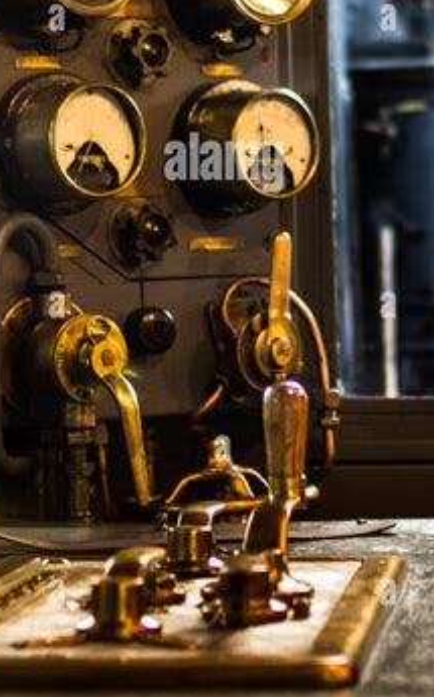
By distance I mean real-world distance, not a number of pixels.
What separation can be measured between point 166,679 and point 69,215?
70.6 inches

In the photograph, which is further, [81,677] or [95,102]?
[95,102]

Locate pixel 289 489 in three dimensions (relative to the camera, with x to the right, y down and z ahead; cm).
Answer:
(9, 18, 232)

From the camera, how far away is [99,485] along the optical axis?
3408mm

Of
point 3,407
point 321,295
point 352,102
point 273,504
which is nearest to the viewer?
point 273,504

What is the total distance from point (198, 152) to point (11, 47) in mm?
435

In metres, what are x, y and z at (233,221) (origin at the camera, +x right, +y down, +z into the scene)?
(0.03, -0.26, 3.70)

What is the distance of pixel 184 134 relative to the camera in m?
3.59

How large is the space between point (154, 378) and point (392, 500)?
0.73 metres

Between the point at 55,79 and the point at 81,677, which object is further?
the point at 55,79

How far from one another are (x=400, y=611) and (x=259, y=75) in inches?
72.2

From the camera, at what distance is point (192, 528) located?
230 cm

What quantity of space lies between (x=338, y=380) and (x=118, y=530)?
1223 millimetres

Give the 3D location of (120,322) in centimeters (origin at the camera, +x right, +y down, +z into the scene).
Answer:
(-19, -5, 354)

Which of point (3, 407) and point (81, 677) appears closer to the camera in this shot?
point (81, 677)

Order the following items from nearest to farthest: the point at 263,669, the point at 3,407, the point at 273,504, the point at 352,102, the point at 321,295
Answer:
1. the point at 263,669
2. the point at 273,504
3. the point at 3,407
4. the point at 321,295
5. the point at 352,102

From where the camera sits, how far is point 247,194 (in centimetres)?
359

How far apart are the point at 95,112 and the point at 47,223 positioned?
0.23 meters

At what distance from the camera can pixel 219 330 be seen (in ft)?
11.9

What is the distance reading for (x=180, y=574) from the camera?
2.29 meters

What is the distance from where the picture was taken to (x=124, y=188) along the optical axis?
3472mm

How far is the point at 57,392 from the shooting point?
3.25 metres

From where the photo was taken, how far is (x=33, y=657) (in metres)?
1.85
